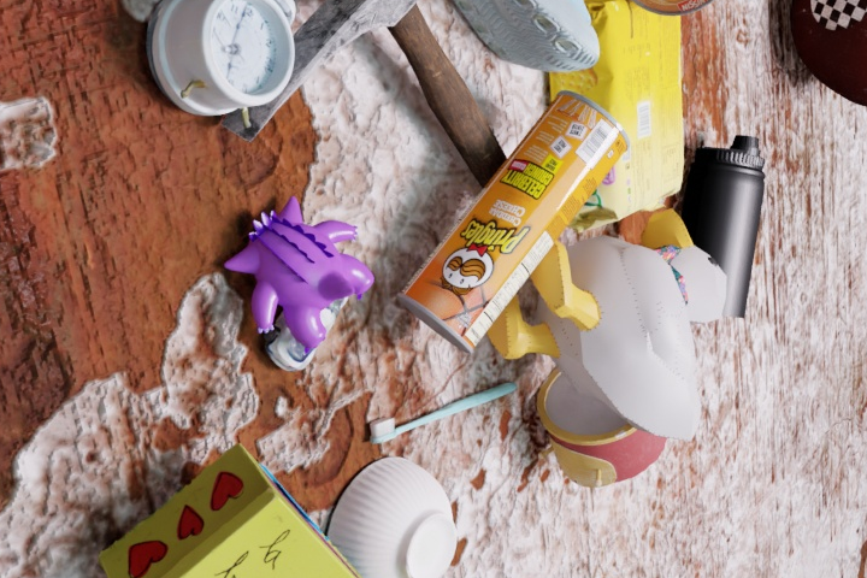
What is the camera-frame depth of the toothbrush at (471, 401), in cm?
94.9
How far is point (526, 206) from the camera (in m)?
0.855
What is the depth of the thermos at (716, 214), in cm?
122.4
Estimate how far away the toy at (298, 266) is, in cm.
76.7
